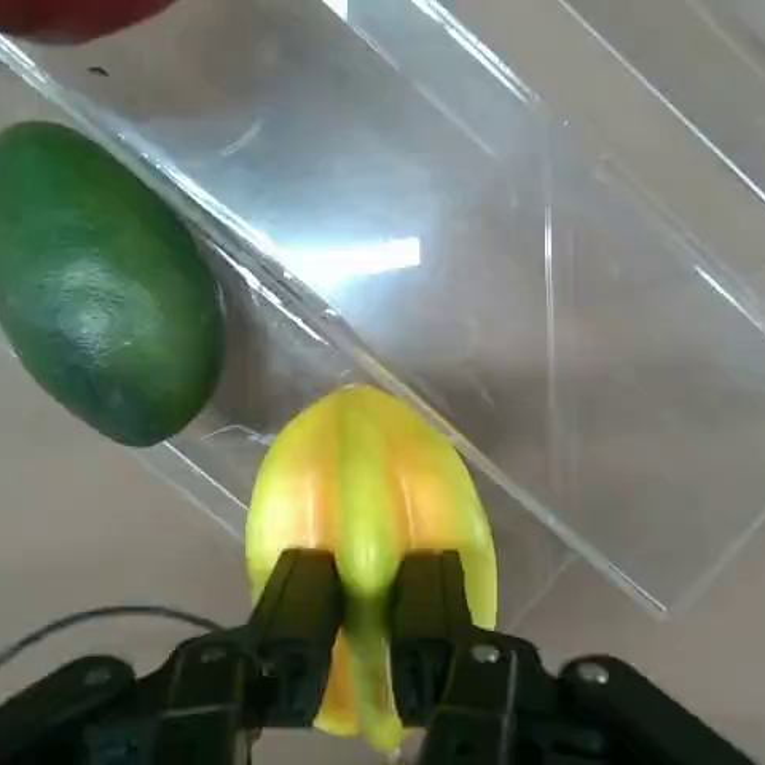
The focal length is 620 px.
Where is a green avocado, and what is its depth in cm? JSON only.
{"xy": [105, 290], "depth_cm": 15.7}
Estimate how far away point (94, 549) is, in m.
0.25
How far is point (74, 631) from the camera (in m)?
0.25
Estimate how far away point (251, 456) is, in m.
0.25
